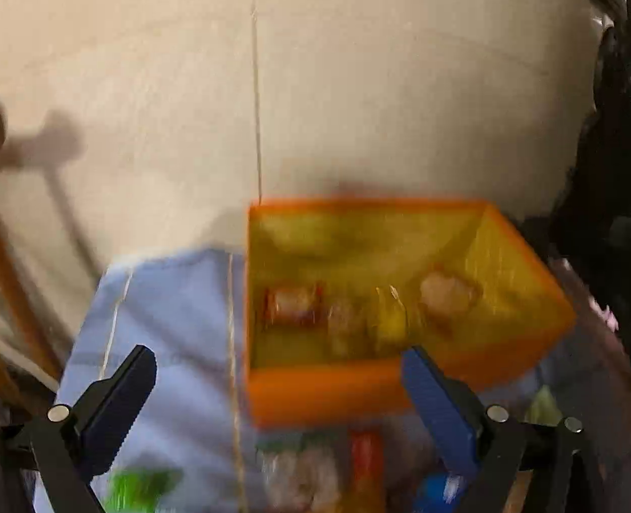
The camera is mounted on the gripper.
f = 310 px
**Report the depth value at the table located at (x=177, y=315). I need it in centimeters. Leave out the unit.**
34.3

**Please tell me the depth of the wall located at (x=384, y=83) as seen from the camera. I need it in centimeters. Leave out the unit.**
31.0

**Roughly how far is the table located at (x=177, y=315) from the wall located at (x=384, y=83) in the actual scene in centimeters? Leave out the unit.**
36.7

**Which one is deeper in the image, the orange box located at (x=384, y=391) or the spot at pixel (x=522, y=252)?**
spot at pixel (x=522, y=252)

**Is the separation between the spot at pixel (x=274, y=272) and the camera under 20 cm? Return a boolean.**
False

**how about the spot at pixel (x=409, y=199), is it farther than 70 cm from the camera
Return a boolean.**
False

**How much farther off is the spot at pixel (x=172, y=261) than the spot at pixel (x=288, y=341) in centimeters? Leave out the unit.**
7.1

